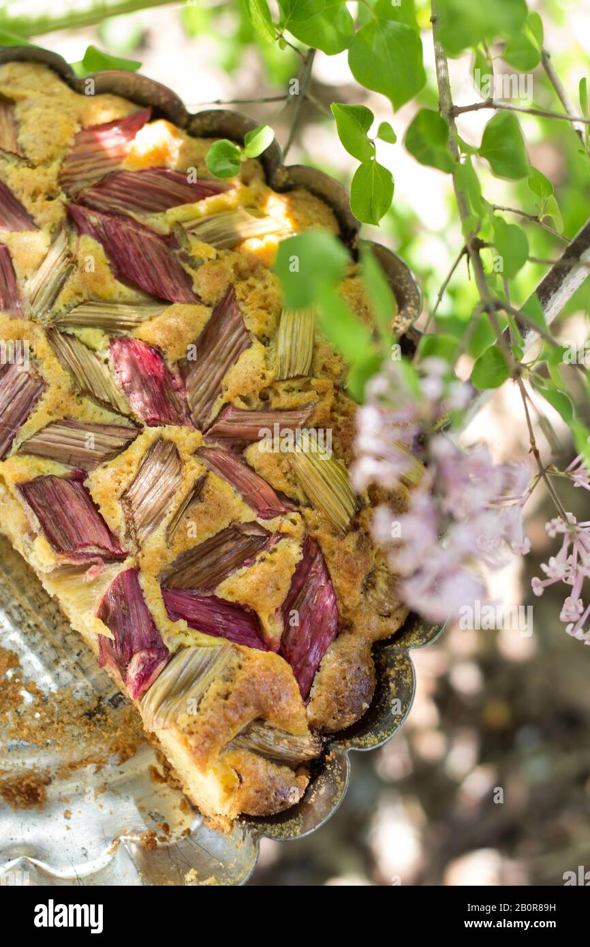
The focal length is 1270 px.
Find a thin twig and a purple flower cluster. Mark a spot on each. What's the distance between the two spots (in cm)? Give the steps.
Thin twig: at (537, 451), depth ≈ 38.5 cm
Purple flower cluster: at (442, 497), depth ≈ 36.2 cm
Offset across the image ≈ 3.4 cm
Depth offset = 38.5 − 36.2 = 2.3 cm
Distance = √(offset across the image² + depth offset²) = √(3.4² + 2.3²) = 4.1 cm
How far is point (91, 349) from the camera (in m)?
0.474
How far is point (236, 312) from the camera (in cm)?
48.2
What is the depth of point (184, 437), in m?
0.466
